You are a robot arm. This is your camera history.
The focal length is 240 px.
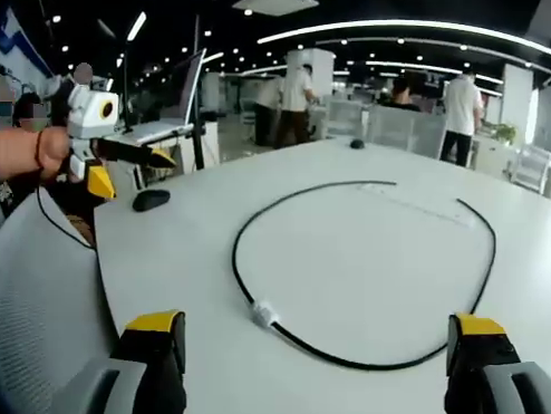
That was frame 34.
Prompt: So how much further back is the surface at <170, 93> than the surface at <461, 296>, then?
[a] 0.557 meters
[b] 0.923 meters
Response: [a]

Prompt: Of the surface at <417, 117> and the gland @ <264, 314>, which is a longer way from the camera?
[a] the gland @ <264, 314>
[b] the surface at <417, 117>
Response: [b]

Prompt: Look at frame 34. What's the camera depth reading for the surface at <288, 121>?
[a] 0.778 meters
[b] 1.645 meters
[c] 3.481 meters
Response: [c]

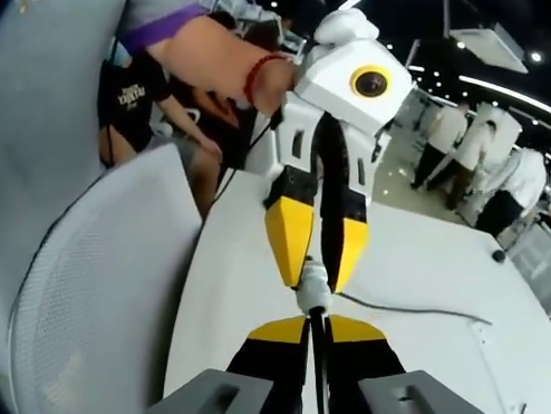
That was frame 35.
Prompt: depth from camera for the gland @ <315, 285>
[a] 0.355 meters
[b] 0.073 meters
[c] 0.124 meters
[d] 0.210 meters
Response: [c]

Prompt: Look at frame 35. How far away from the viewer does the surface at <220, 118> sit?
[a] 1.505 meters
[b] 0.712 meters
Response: [a]

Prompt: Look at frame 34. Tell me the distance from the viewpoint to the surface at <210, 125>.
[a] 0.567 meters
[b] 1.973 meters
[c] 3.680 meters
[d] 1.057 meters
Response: [b]

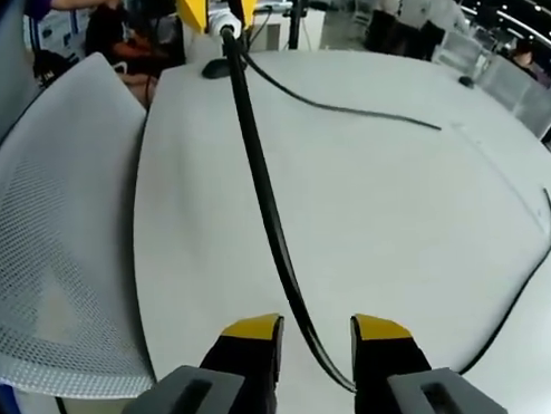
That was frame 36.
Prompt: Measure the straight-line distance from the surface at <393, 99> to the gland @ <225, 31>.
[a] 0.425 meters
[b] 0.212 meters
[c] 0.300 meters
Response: [a]

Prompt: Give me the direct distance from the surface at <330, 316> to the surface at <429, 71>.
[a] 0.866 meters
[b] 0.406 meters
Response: [a]

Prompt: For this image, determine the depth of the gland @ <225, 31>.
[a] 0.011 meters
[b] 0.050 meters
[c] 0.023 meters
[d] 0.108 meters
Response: [d]

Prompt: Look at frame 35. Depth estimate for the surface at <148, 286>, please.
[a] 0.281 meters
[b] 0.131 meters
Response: [a]

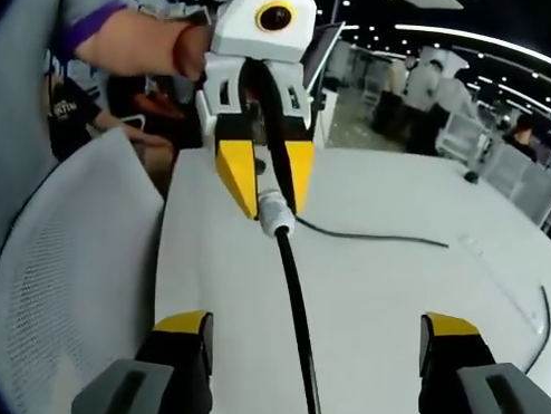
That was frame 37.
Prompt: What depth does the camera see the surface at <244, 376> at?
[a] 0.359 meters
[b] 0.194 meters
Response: [b]

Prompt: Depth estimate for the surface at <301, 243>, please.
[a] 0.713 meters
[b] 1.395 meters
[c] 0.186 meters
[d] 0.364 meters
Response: [d]

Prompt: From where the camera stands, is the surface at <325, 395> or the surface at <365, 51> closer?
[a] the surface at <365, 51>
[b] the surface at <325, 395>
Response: [b]

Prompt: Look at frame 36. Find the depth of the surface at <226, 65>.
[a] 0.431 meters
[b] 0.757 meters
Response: [a]

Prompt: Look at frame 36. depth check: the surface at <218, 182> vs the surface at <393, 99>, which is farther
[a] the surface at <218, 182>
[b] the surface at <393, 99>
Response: [b]

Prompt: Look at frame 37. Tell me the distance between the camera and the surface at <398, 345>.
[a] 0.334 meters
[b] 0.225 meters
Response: [b]

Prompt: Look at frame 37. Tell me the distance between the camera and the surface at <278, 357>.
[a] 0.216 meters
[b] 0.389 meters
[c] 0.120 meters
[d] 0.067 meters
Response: [a]

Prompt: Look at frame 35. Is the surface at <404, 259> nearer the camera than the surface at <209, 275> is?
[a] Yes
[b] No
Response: [b]

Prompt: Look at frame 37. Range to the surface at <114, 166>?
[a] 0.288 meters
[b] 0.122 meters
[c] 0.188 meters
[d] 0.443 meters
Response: [a]

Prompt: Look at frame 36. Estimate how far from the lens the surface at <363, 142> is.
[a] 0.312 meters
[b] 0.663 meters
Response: [a]

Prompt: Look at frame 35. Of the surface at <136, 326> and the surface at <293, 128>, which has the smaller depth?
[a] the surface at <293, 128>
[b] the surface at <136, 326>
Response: [a]

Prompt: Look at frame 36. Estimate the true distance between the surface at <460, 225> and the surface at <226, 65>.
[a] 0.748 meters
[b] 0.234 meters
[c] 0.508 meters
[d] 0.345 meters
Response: [c]

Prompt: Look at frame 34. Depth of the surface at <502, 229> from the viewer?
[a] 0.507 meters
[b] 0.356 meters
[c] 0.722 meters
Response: [b]

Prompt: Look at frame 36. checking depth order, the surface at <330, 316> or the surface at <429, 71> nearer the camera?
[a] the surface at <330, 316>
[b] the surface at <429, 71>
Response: [a]

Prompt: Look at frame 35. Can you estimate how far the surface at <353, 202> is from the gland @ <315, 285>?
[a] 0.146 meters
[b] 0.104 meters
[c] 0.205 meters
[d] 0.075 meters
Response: [d]

